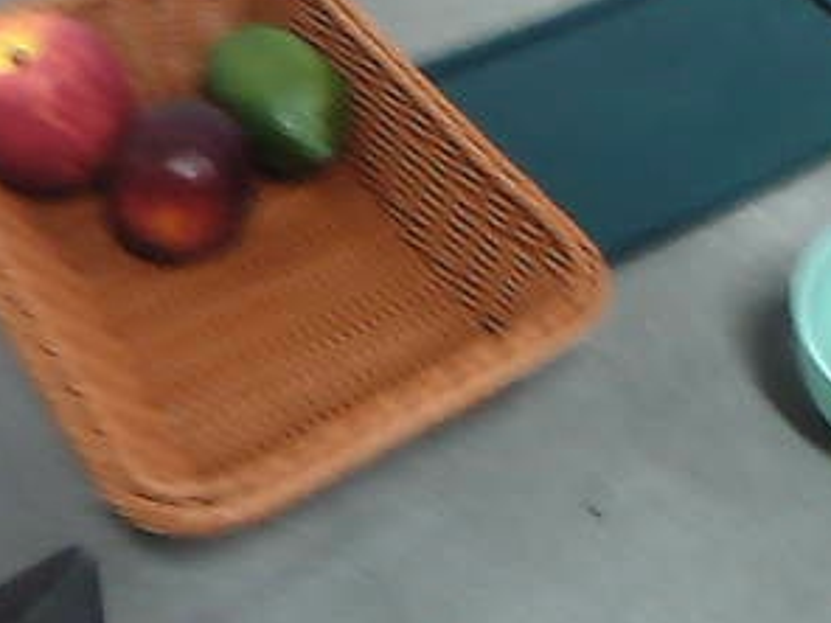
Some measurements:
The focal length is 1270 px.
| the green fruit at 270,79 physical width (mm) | 47 |
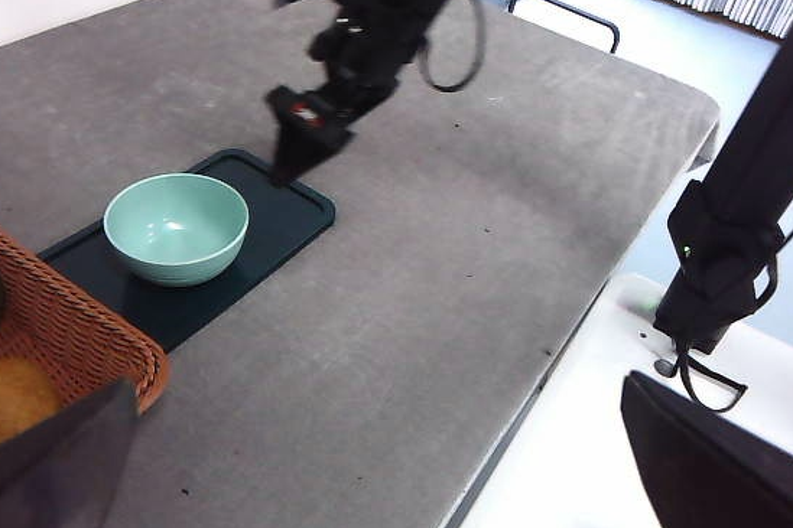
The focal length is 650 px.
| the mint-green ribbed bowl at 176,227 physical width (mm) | 120 |
